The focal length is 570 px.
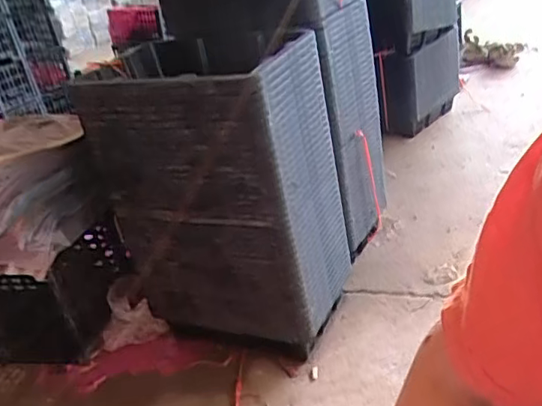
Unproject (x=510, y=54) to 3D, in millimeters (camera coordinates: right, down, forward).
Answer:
(1149, -716, 2663)

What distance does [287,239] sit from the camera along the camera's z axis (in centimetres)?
101.4

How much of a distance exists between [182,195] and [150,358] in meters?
0.41

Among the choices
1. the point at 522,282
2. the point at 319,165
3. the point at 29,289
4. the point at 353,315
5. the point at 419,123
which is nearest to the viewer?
the point at 522,282

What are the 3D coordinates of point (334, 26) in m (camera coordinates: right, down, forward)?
(0.139, -0.386, 1.231)

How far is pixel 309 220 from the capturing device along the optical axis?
1084 mm

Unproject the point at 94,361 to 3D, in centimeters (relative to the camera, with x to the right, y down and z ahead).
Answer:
(-39.1, 35.1, 127.7)

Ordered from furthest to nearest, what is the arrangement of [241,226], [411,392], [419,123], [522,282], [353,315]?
[419,123]
[353,315]
[241,226]
[411,392]
[522,282]

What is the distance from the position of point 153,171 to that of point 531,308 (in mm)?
833

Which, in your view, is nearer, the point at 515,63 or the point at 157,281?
the point at 157,281

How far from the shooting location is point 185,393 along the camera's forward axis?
3.844 feet

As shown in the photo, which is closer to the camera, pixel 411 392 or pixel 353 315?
pixel 411 392

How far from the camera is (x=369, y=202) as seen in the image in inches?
55.21

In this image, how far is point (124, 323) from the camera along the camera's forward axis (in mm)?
1319

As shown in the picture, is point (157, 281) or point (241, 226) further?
point (157, 281)

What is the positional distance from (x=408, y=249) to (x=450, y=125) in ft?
2.83

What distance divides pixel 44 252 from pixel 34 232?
49mm

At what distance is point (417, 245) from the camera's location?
1476 mm

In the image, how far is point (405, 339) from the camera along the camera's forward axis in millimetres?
1217

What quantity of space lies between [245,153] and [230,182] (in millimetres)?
65

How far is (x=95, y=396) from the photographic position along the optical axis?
1.18 meters

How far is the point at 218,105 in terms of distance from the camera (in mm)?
909

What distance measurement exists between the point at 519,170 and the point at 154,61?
973 millimetres
